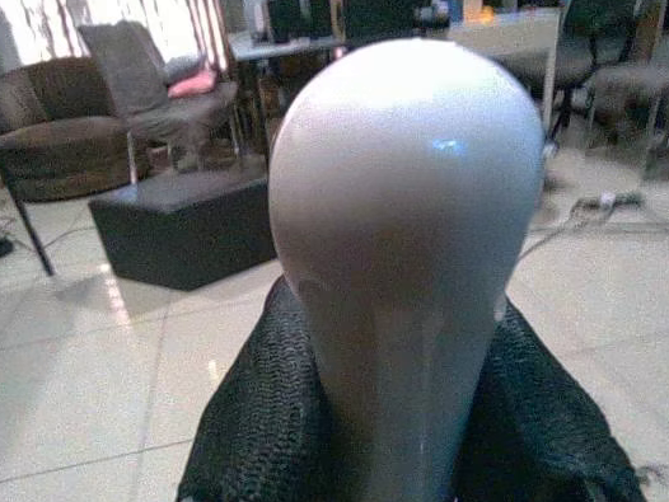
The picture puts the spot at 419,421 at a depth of 2.4 in.
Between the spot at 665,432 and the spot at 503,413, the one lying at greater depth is the spot at 665,432.
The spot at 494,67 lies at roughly 2.5 in from the camera.
